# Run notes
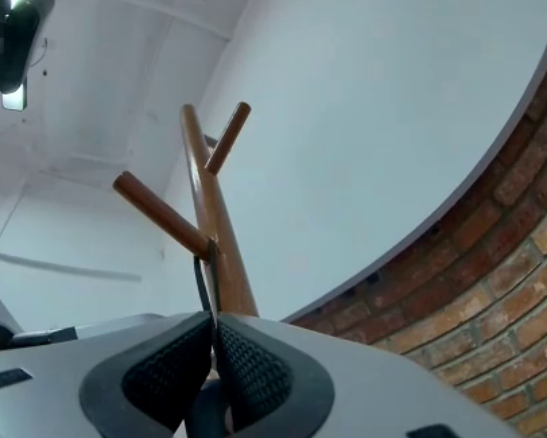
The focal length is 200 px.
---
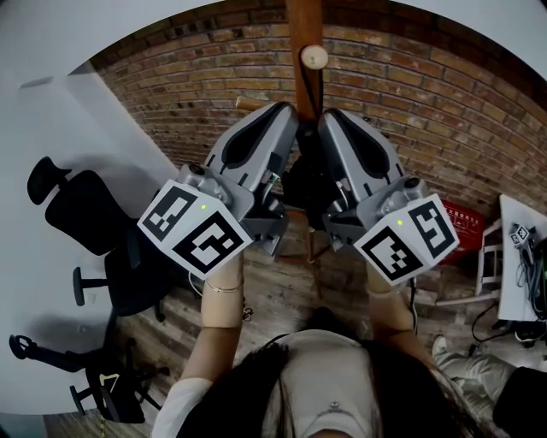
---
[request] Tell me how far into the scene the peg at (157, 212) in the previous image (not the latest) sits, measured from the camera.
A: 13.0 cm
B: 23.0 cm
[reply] A
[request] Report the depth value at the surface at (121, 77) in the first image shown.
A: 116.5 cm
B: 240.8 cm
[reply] A
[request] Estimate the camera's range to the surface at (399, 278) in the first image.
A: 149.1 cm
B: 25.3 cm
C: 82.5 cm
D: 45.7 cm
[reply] D
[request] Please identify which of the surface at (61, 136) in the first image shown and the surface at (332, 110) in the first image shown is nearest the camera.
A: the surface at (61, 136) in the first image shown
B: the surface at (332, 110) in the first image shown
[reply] B
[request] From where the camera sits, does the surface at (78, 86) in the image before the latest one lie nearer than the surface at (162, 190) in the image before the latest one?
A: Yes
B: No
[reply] A
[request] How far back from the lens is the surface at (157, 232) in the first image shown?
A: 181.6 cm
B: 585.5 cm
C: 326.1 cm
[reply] A
